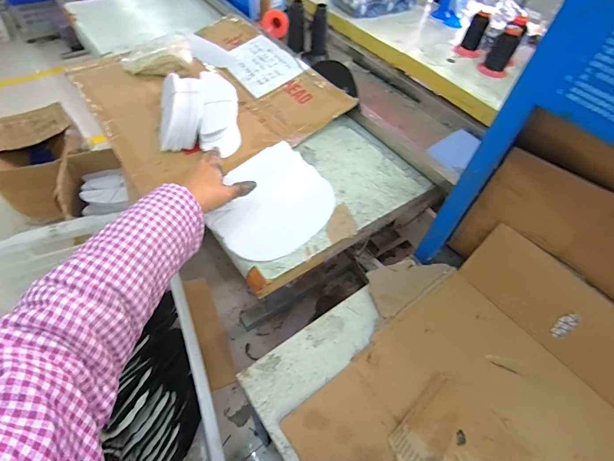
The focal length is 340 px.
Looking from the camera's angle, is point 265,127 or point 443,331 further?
point 265,127

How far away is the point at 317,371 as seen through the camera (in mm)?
497

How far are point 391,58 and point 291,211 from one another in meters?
0.553

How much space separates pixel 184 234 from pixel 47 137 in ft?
4.491

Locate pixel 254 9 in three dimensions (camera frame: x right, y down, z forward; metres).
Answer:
(-0.158, -0.658, 1.004)

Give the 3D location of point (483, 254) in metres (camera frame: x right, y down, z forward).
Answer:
(0.289, 0.040, 0.567)

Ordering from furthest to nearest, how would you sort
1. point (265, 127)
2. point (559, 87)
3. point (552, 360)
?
point (265, 127) → point (552, 360) → point (559, 87)

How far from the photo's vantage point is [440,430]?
45.3cm

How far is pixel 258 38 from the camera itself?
917 millimetres

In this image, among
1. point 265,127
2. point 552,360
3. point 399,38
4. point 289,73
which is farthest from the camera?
point 399,38

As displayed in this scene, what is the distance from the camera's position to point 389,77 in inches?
35.10

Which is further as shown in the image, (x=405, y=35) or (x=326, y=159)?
(x=405, y=35)

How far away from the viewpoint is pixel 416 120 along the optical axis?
0.791 meters

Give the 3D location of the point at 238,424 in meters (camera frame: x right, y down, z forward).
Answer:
(-0.207, 0.584, 1.034)

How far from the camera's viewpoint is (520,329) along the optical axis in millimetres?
555

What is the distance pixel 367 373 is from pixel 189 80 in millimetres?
671

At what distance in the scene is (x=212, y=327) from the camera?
906 mm

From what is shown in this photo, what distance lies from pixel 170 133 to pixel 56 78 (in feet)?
6.528

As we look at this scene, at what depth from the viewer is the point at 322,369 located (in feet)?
1.634

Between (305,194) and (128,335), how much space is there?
1.239ft

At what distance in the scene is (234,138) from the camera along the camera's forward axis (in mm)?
688

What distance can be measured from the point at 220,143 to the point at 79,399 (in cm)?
50.3

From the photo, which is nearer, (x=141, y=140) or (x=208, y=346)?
(x=141, y=140)
